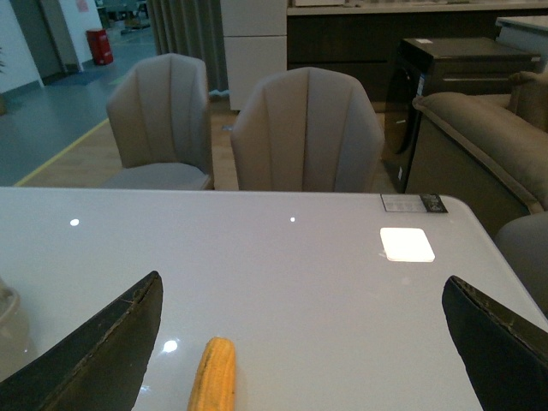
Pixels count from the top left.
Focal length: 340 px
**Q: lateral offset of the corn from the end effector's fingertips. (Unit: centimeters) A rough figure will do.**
7 cm to the left

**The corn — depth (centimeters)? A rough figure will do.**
35 cm

